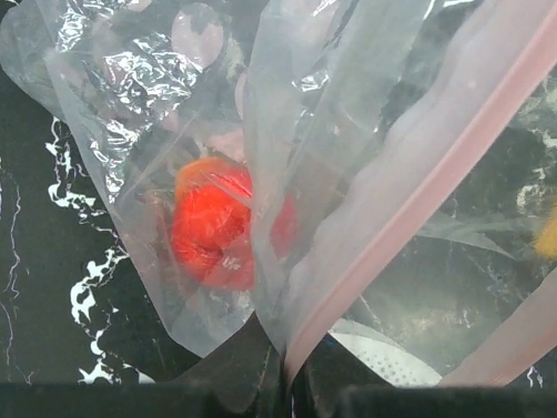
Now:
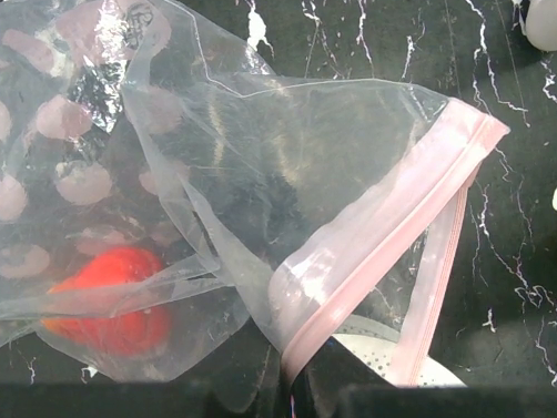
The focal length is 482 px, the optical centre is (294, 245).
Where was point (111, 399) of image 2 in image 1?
on the gripper
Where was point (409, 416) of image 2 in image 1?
on the gripper
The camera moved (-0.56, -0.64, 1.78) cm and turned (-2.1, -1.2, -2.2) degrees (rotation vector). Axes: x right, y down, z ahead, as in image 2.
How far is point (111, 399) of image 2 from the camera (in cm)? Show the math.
Match in image 1: it moves with the camera, so can't triangulate
Estimated depth ≈ 3.3 cm
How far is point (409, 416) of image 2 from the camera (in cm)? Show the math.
Match in image 1: it moves with the camera, so can't triangulate
Estimated depth ≈ 3.2 cm
